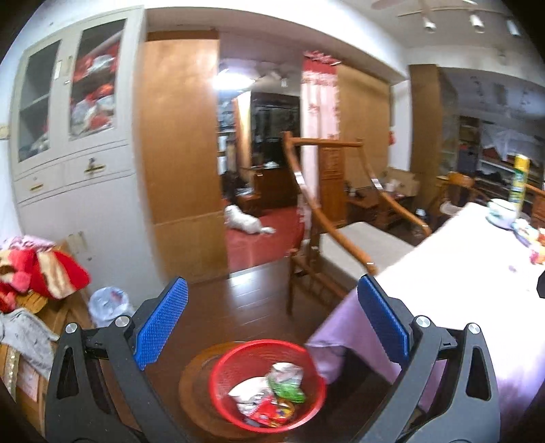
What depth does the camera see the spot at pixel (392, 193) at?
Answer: ~2.08 m
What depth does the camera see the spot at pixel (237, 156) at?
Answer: ~3.75 m
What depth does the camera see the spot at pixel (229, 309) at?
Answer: ~1.21 m
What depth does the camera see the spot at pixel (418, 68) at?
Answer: ~1.58 m
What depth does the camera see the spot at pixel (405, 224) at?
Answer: ~2.08 m
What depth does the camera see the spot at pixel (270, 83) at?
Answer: ~3.17 m
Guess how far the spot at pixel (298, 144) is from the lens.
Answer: ~0.87 m
